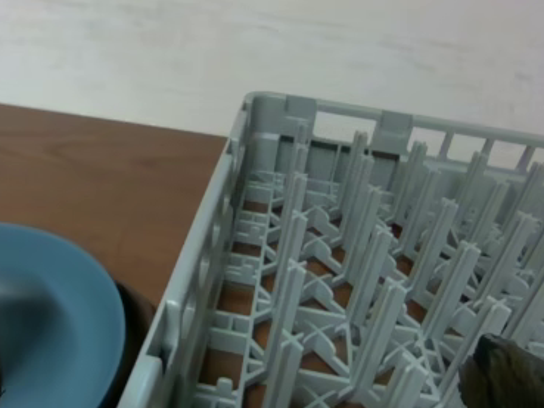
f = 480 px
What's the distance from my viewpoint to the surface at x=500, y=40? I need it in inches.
It's about 21.7 inches away.
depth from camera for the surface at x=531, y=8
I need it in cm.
Its depth is about 53.3 centimetres.
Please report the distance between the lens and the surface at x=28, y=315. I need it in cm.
Approximately 29.9 centimetres.
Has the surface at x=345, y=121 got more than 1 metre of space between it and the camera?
no
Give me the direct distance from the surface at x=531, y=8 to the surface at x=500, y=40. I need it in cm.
4.1 centimetres or so.
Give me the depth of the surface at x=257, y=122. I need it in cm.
48.4 centimetres or so.
